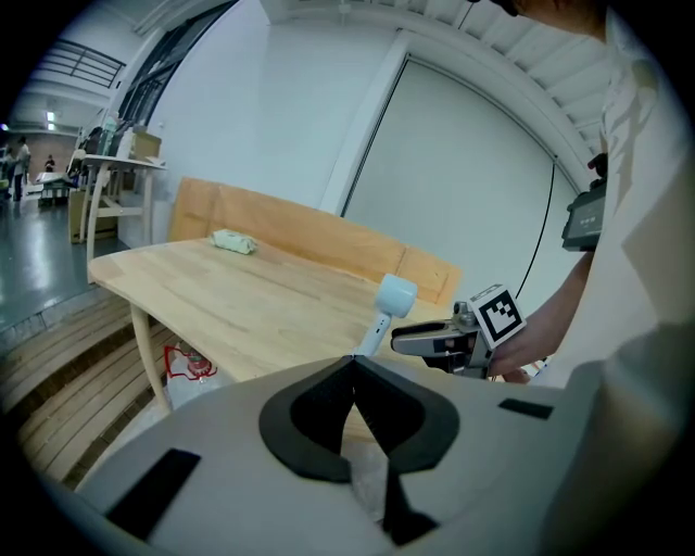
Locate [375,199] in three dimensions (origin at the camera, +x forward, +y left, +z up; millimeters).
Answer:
(1060, -178, 528)

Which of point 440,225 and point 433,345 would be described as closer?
point 433,345

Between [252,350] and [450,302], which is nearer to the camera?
[252,350]

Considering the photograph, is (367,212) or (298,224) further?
(367,212)

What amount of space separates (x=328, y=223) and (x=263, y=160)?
1.947 ft

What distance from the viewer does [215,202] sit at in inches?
32.30

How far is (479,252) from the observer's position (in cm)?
110.2

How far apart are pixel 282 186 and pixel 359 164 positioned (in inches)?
21.20

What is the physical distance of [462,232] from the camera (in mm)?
1077

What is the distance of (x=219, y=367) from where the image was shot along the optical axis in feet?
0.58

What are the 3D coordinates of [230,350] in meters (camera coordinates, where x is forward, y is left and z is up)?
(0.208, 0.182, -0.115)

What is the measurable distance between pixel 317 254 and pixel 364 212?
46.9 cm

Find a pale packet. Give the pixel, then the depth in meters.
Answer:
(234,241), 0.563 meters

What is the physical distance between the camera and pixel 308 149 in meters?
0.79

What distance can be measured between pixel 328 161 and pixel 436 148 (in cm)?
80.3

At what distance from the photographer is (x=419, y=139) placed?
91.8 cm

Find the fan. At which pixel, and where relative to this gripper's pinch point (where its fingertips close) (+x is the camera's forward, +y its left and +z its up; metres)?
(393, 298), offset (0.133, -0.060, 0.020)

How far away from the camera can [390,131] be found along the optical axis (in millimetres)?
919

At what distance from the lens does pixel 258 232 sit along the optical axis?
2.836ft
